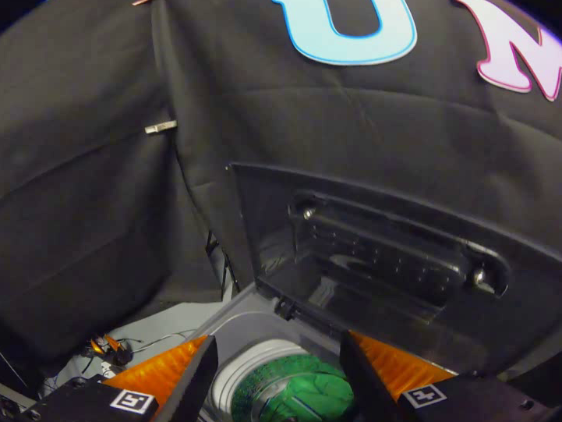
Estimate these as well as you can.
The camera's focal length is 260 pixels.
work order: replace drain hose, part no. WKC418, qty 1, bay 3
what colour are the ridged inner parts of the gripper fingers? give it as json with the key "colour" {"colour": "orange"}
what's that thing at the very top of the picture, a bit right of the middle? it's a light blue cutout of the letter u.
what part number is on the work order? the part number is WKC418.
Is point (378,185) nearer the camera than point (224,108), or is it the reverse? point (378,185)
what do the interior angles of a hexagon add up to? 720 degrees
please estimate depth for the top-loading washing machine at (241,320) 0.318 m
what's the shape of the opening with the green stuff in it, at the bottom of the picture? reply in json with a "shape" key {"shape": "round"}
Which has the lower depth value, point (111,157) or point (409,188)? point (409,188)
